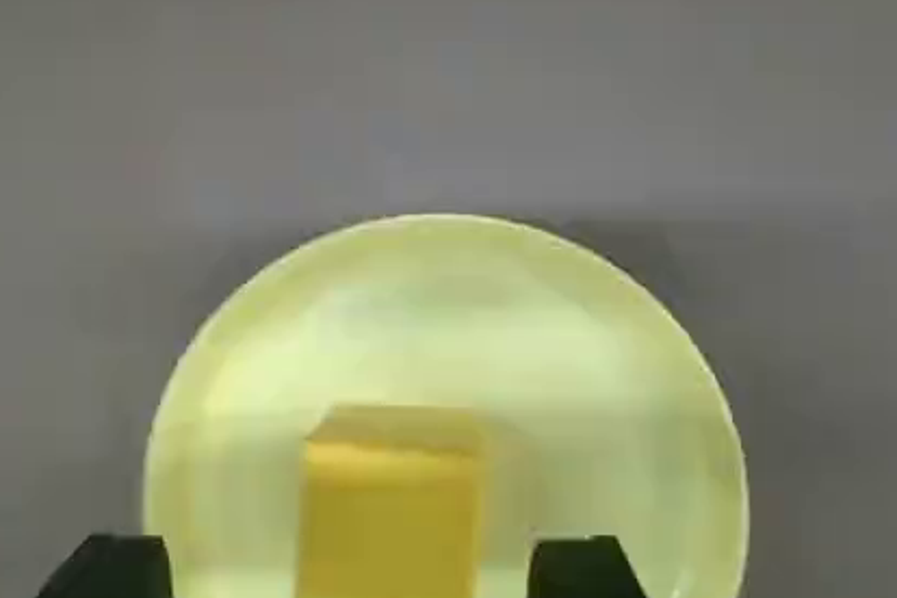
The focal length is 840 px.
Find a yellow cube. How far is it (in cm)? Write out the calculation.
Location: (391, 473)
Edges: (302, 507), (480, 519)
Span in the image = sqrt((480 - 302)^2 + (519 - 507)^2) = 178 px
Real span: about 4.8 cm
Depth = focal length * real span / span in the image = 840 * 4.8 / 178 = 22.7 cm
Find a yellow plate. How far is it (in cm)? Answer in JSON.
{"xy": [497, 317], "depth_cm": 26.9}
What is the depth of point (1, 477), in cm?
28.7
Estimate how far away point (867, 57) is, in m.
0.26
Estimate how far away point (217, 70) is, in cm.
27.4
